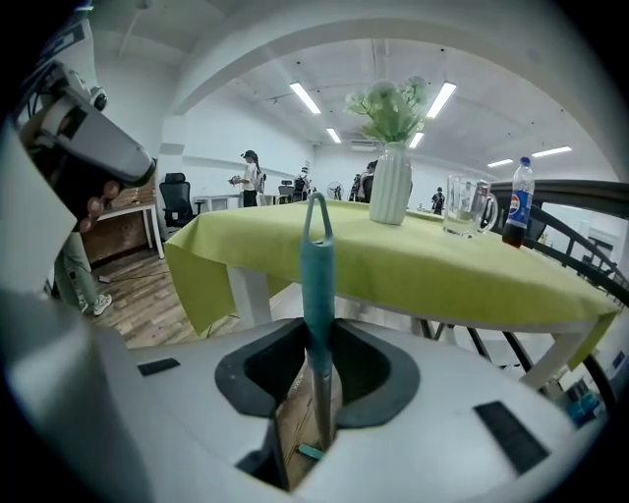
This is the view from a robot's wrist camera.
Operator: Now determine: the broom at (316, 286) or the spot at (396, 198), which is farther from the camera?
A) the spot at (396, 198) B) the broom at (316, 286)
Robot: A
Operator: Tell me the distance from the viewpoint to the spot at (277, 330).
A) 14.1 centimetres B) 8.4 centimetres
Robot: B
Operator: Between the spot at (402, 255) and the broom at (316, 286), how far is it?
A) 14.3 centimetres B) 6.7 centimetres
Robot: B
Operator: Quick one: depth of the spot at (205, 131)?
A) 109.3 centimetres B) 203.9 centimetres C) 380.2 centimetres D) 709.0 centimetres
Robot: B
Operator: how far apart the spot at (388, 280) and the spot at (298, 223)
A) 2.4 centimetres B) 9.6 centimetres C) 4.8 centimetres D) 19.3 centimetres
Robot: B
Operator: Find the depth of the spot at (298, 223).
A) 8.7 centimetres B) 14.4 centimetres
Robot: B
Operator: Depth of the spot at (266, 119) from the viewer?
A) 320.3 centimetres B) 684.8 centimetres C) 149.9 centimetres
Robot: A
